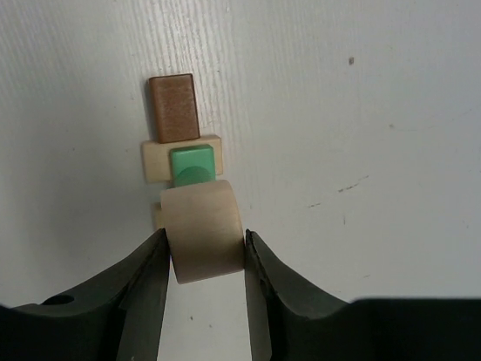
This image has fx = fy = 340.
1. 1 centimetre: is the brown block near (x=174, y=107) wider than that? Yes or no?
Yes
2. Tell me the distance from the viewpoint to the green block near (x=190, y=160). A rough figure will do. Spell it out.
Twenty-five centimetres
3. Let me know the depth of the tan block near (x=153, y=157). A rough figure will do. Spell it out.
Twenty-five centimetres
